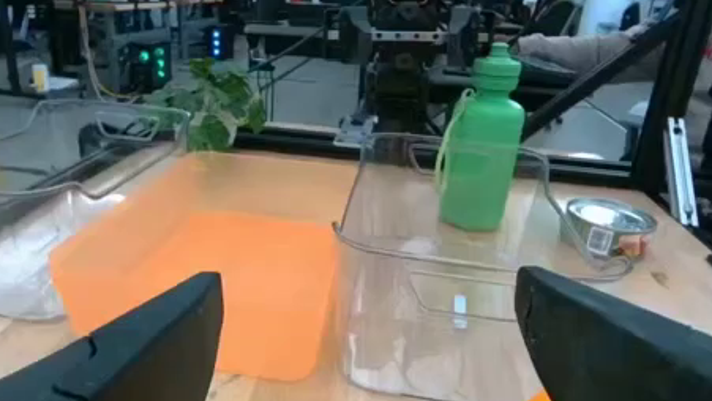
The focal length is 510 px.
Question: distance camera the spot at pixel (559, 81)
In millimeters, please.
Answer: 1090 mm

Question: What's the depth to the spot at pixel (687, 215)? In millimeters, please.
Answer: 646 mm

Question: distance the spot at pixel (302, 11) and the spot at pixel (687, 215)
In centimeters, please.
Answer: 92.7 cm

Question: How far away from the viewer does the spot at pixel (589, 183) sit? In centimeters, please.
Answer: 74.9 cm

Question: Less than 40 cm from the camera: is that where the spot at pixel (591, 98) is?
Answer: No

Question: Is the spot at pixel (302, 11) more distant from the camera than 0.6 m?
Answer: Yes

